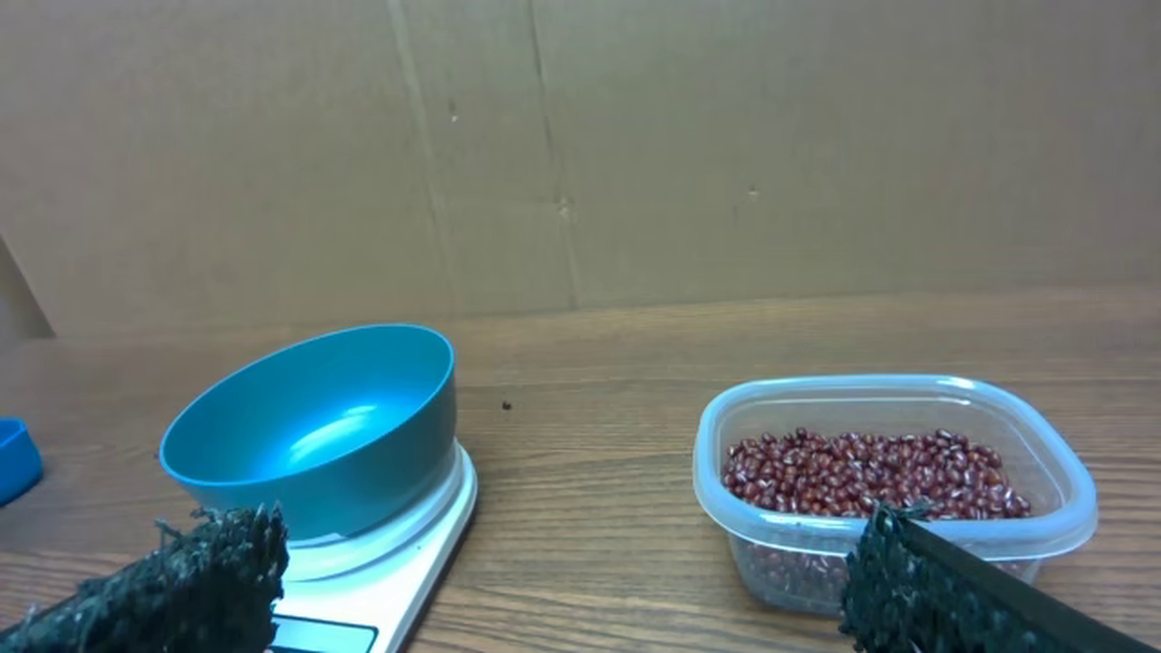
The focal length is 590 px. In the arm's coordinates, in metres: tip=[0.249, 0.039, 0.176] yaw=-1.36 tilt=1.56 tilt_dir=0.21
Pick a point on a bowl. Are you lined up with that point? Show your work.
Bowl: pixel (316, 434)
Where the gripper would land if lowered vertically: below the image
Offset right in the image ≈ -0.206 m
Offset up in the image ≈ 0.263 m
Image right, in the arm's axes = (cos(yaw), sin(yaw)) = (cos(-1.36), sin(-1.36)) = (0.209, -0.978)
Image up, in the arm's axes = (-sin(yaw), cos(yaw)) = (0.978, 0.209)
Move = offset right · image right + offset up · image up = -0.206 · (0.209, -0.978) + 0.263 · (0.978, 0.209) = (0.214, 0.256) m
New position = tip + move = (0.249, 0.039) + (0.214, 0.256) = (0.463, 0.295) m
Distance to move = √(0.214² + 0.256²) = 0.334 m
Lined up (within 0.02 m)? 0.334 ≥ 0.02, so no
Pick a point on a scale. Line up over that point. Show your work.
Scale: pixel (360, 579)
Where the gripper would land if lowered vertically: below the image
Offset right in the image ≈ -0.142 m
Offset up in the image ≈ 0.152 m
Image right, in the arm's axes = (cos(yaw), sin(yaw)) = (cos(-1.36), sin(-1.36)) = (0.209, -0.978)
Image up, in the arm's axes = (-sin(yaw), cos(yaw)) = (0.978, 0.209)
Move = offset right · image right + offset up · image up = -0.142 · (0.209, -0.978) + 0.152 · (0.978, 0.209) = (0.119, 0.171) m
New position = tip + move = (0.249, 0.039) + (0.119, 0.171) = (0.368, 0.210) m
Distance to move = √(0.119² + 0.171²) = 0.208 m
Lined up before moving (within 0.02 m)? 0.208 ≥ 0.02, so no
